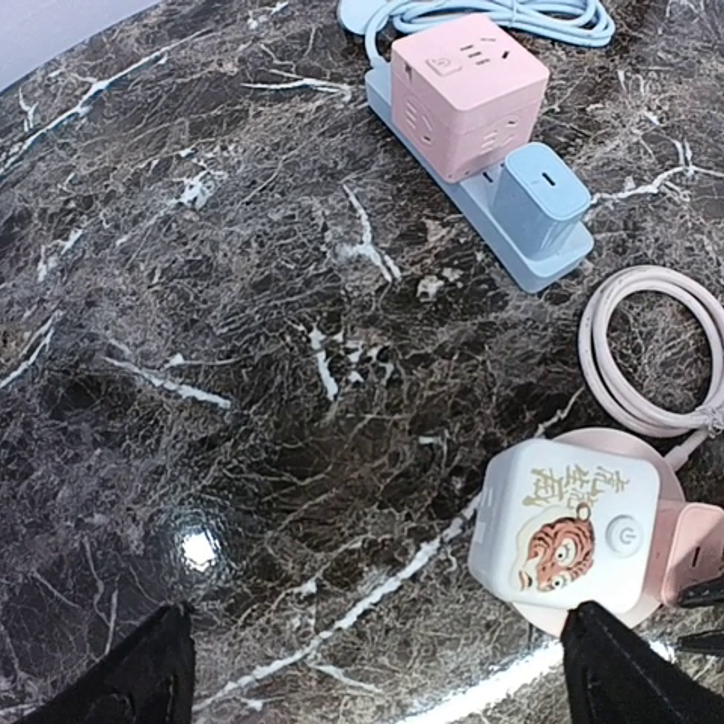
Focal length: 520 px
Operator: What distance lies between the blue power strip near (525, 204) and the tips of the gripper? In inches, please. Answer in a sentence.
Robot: Distance is 7.6 inches.
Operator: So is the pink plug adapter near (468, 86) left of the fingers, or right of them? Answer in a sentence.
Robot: That's right.
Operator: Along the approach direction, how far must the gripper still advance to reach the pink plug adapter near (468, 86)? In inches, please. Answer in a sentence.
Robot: I'd say 7.2 inches.
